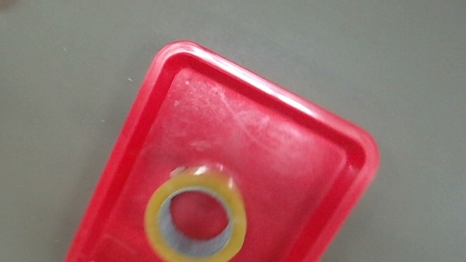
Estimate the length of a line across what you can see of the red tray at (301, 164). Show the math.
Physical size ≈ 26.2 cm
Opposite edges: (111, 156), (316, 261)
Size in the image = √((316 - 111)² + (261 - 156)²) = 230 px
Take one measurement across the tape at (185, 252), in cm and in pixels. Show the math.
Physical size ≈ 11.1 cm
Opposite edges: (145, 219), (246, 219)
Size in the image = 246 - 145 = 101 px
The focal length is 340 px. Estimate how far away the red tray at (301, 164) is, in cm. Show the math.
Depth = focal length × physical size / size in the image = 340 × 26.2 / 230 = 38.7 cm
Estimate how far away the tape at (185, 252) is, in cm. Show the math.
Depth = focal length × physical size / size in the image = 340 × 11.1 / 101 = 37.4 cm
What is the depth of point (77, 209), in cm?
44.0
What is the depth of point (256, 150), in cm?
39.0
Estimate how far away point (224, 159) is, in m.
0.398
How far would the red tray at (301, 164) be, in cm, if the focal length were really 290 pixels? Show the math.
Depth = focal length × physical size / size in the image = 290 × 26.2 / 230 = 33.0 cm
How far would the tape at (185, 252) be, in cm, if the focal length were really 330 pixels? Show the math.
Depth = focal length × physical size / size in the image = 330 × 11.1 / 101 = 36.3 cm
